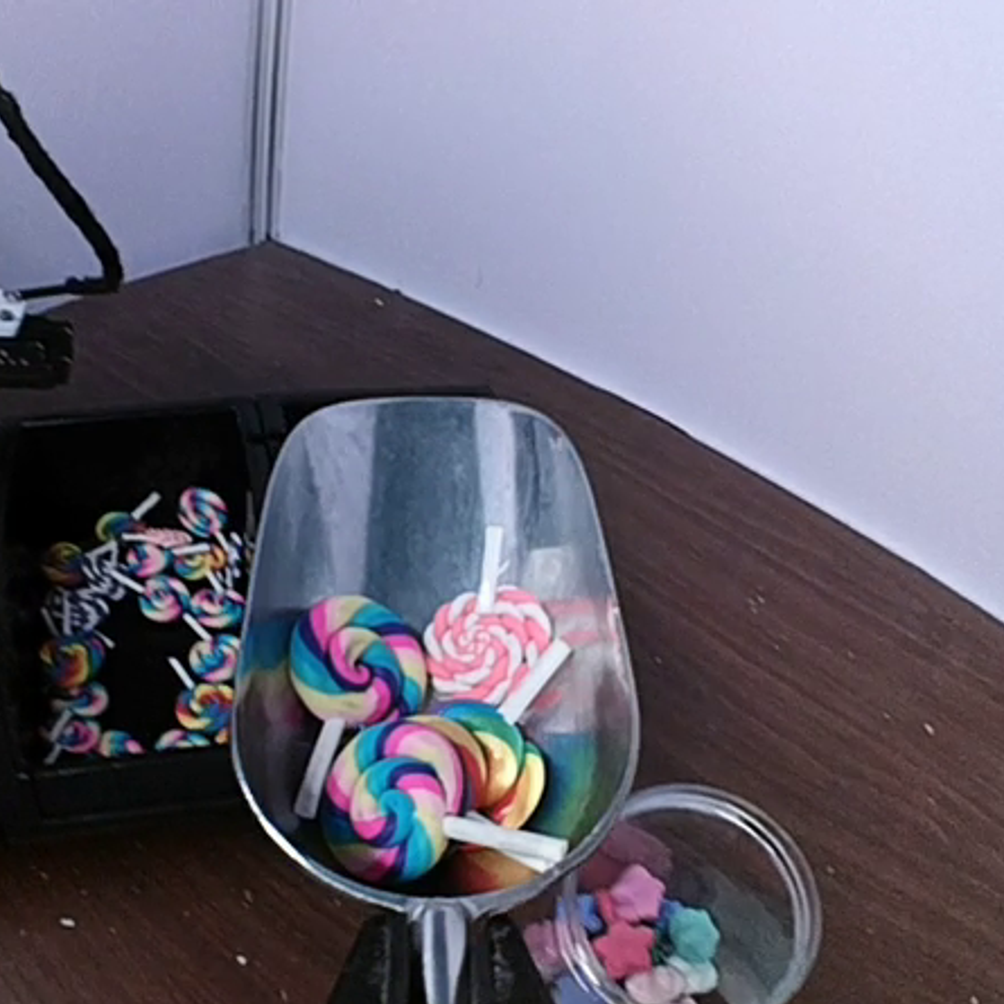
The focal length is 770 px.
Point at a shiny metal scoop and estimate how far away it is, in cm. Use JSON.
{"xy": [389, 490], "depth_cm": 15.0}
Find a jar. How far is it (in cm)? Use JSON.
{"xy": [729, 941], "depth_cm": 25.6}
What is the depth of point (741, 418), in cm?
57.8
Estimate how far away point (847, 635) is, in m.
0.440
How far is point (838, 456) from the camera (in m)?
0.533
